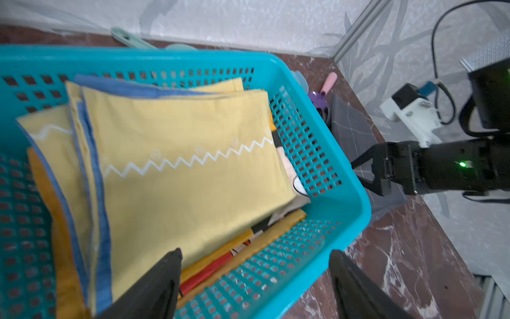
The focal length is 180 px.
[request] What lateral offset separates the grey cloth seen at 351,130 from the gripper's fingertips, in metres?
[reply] 0.242 right
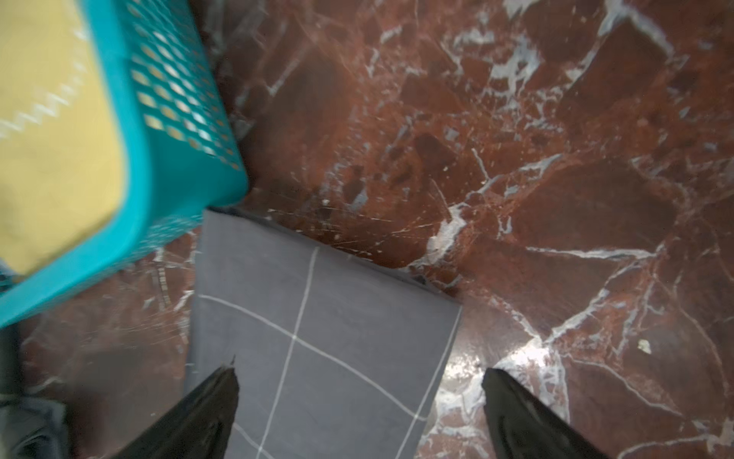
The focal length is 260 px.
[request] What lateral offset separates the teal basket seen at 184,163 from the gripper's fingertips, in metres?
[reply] 0.092 left
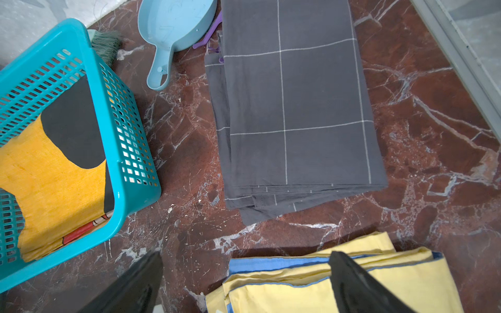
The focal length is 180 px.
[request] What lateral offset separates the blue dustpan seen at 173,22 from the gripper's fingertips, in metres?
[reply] 0.132 left
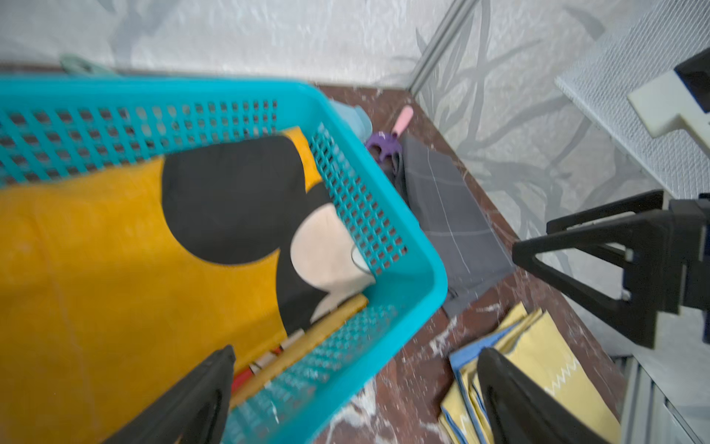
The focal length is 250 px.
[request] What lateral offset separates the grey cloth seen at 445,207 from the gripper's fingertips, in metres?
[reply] 0.159 right
